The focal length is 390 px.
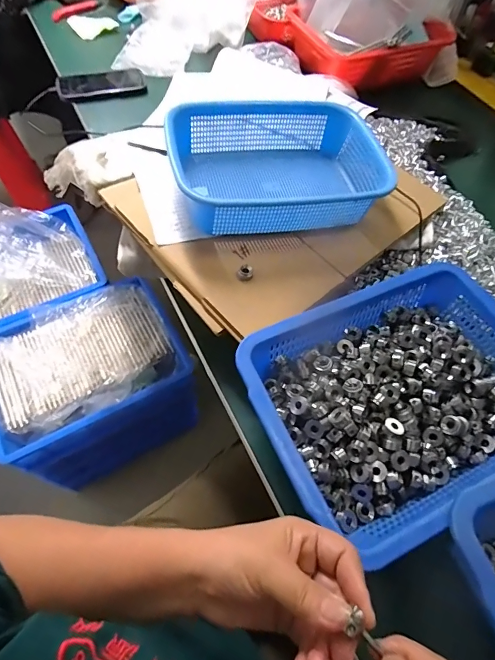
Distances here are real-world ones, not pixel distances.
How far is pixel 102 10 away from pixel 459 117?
2.837ft

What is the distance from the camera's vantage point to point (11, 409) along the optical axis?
2.584 ft

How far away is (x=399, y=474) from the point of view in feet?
1.233

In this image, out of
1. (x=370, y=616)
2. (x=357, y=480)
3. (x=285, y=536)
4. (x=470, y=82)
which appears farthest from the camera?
(x=470, y=82)

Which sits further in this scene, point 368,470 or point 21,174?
point 21,174

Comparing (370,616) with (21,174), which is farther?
(21,174)

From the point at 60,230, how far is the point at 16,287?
0.653 ft

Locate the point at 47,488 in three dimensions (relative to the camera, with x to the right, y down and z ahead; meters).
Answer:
(-0.561, 0.446, 1.083)

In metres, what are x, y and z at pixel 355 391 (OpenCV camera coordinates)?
(0.110, 0.062, 0.393)

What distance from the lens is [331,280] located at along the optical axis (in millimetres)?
492

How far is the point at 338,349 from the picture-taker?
0.446m

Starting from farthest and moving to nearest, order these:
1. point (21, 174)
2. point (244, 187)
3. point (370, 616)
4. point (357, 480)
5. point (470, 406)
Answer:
point (21, 174) > point (244, 187) > point (470, 406) > point (357, 480) > point (370, 616)

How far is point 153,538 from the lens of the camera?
0.291 meters

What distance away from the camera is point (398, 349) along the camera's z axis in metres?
0.441

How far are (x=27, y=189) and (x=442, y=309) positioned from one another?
1498 mm

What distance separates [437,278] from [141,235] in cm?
37.0

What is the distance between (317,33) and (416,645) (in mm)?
984

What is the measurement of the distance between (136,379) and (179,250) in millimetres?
441

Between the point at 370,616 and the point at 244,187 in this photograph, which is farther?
the point at 244,187

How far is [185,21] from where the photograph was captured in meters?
0.869

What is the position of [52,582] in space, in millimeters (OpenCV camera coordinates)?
(-142, 184, 281)

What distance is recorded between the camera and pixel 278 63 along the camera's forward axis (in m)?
0.727

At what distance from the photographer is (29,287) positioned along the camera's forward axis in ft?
3.018
